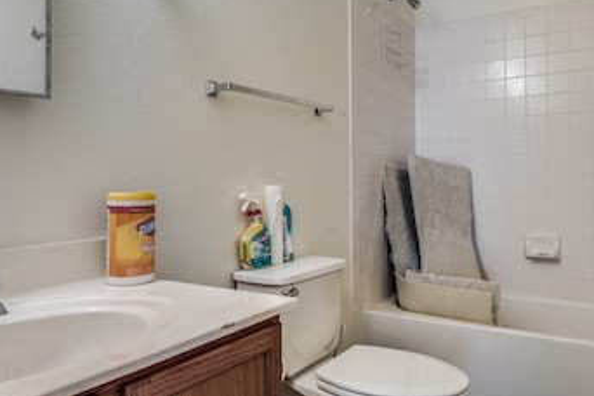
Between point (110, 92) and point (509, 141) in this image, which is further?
point (509, 141)

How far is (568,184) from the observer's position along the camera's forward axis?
232 cm

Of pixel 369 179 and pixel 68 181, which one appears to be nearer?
pixel 68 181

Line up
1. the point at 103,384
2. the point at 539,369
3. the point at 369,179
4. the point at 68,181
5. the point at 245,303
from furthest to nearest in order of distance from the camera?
the point at 369,179
the point at 539,369
the point at 68,181
the point at 245,303
the point at 103,384

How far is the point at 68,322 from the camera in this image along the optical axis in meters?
0.98

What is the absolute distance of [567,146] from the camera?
2317mm

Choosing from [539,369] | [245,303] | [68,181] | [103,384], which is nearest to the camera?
[103,384]

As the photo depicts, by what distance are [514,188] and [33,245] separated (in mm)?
2161

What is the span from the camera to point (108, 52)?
1.24m

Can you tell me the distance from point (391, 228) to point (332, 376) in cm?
105

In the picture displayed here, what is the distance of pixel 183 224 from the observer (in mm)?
1431

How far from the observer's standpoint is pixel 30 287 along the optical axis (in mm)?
1083

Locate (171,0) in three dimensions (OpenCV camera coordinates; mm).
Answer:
(-342, -548, 1384)

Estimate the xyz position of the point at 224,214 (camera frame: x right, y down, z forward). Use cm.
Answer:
(-21, 5, 157)

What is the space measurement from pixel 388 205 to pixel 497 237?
645mm

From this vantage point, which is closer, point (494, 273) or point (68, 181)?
point (68, 181)

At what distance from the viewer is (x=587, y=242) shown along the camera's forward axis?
2292 mm

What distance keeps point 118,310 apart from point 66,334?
0.10 metres

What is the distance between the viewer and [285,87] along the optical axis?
1.79 m

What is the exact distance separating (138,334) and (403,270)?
1.66 m

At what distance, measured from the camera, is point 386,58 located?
95.5 inches

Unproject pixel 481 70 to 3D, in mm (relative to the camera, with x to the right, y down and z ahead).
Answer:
(988, -682, 2526)

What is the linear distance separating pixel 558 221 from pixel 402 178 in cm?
80
